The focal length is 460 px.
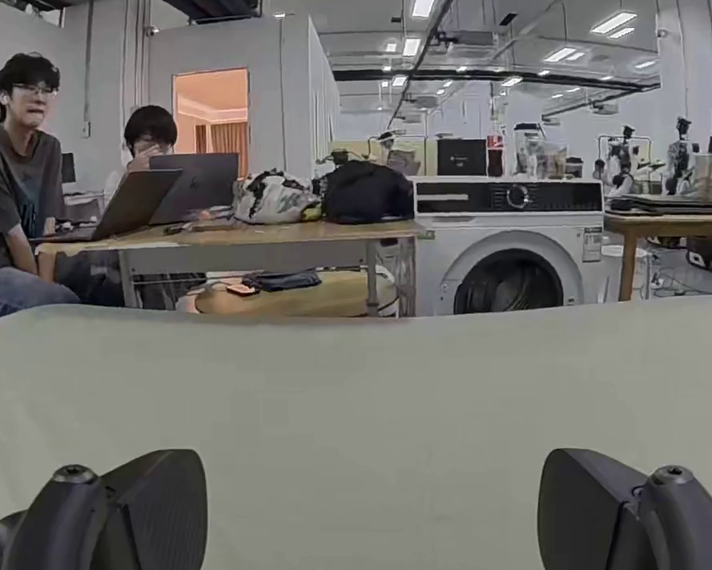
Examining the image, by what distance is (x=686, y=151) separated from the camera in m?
4.014

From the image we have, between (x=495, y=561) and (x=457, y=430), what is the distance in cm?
21.0

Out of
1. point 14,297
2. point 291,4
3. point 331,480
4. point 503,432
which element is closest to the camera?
point 331,480

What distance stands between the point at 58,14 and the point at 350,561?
268.80 inches

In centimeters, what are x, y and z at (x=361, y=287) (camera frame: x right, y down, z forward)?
(2.2, 1.0, 179.0)

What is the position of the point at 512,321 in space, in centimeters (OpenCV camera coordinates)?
(32.4, 8.0, 91.3)

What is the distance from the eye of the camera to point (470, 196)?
3.971 ft

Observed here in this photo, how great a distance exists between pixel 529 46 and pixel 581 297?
7.872m

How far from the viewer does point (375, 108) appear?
7.692 metres

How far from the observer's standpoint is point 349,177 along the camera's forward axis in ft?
3.986

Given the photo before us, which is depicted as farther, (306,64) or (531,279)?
(306,64)

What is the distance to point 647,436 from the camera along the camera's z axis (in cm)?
44.8

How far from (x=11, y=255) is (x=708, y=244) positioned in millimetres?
4789

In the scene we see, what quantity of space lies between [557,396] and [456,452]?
0.198m

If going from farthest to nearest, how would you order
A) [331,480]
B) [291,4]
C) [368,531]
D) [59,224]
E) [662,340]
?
[291,4] → [59,224] → [662,340] → [331,480] → [368,531]

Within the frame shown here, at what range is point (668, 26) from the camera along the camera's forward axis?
15.550 feet

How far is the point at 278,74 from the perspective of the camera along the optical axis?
18.349ft

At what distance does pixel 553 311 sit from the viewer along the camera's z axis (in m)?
0.962

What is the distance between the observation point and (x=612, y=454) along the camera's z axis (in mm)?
427

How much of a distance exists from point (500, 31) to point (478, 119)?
201.7 centimetres

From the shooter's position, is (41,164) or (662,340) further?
(41,164)

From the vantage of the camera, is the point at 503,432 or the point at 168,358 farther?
the point at 168,358

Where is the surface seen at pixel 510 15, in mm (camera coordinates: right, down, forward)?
(2957, -5101, 7365)
